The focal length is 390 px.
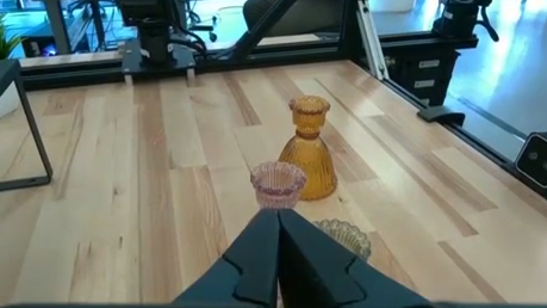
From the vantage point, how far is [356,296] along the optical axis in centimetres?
6.1

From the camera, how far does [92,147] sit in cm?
49.1

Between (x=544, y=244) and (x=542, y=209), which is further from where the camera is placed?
(x=542, y=209)

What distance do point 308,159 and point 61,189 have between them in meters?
0.273

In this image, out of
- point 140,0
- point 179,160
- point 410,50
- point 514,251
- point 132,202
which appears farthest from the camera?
point 410,50

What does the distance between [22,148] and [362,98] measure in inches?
19.97

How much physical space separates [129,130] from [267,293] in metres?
0.516

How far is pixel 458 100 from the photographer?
258.1cm

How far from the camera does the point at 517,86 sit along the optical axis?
2.802 metres

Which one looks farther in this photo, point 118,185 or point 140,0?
point 140,0

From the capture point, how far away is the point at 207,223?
14.68 inches

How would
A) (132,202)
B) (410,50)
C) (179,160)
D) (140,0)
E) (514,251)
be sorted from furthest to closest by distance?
(410,50) → (140,0) → (179,160) → (132,202) → (514,251)

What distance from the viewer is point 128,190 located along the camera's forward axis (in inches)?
16.31

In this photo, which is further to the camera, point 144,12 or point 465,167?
point 144,12

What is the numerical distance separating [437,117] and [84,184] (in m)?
0.477

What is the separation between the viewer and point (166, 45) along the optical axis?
68.0cm

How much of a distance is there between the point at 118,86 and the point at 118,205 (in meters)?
0.347

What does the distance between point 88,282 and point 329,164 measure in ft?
0.844

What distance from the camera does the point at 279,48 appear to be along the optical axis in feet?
2.604

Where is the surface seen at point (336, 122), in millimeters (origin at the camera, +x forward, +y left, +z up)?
(566, -89, 45)

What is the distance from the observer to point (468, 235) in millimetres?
369

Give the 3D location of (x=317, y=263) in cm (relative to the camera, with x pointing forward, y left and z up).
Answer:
(7.3, -0.8, -2.0)

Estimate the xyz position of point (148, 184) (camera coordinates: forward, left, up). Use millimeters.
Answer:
(424, 141, -34)
